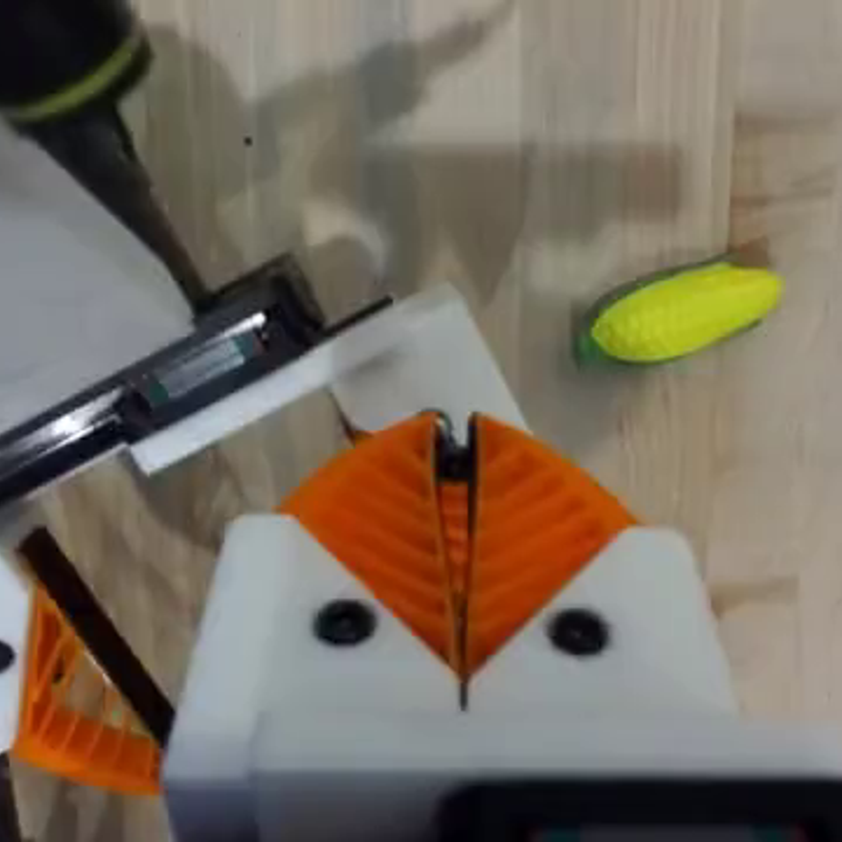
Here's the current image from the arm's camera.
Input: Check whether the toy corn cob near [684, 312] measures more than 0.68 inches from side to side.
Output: Yes.
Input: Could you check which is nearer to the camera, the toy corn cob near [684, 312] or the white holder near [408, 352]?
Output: I'd say the white holder.
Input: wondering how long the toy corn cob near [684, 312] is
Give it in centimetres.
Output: Approximately 9.1 centimetres.
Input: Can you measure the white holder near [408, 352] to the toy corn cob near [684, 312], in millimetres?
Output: approx 187 millimetres
